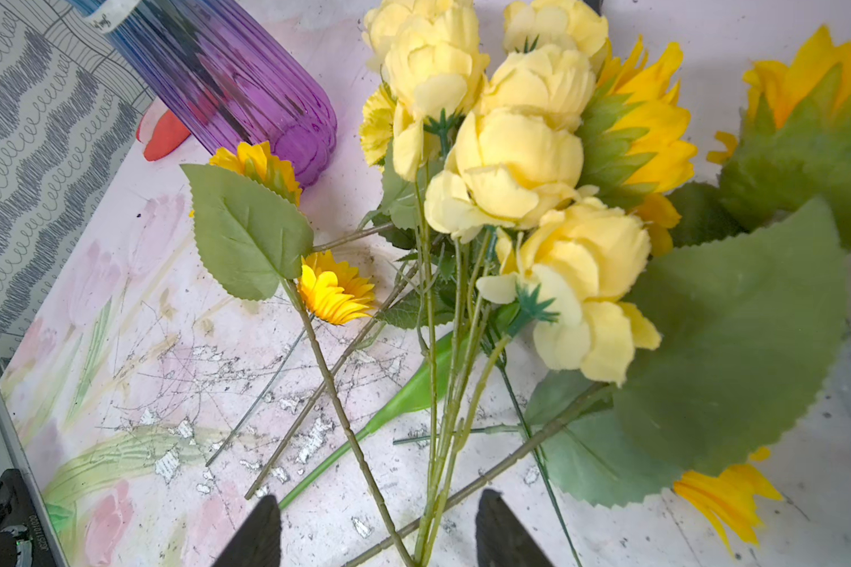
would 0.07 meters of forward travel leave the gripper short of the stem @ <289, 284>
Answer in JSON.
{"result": true}
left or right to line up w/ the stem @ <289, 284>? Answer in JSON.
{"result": "left"}
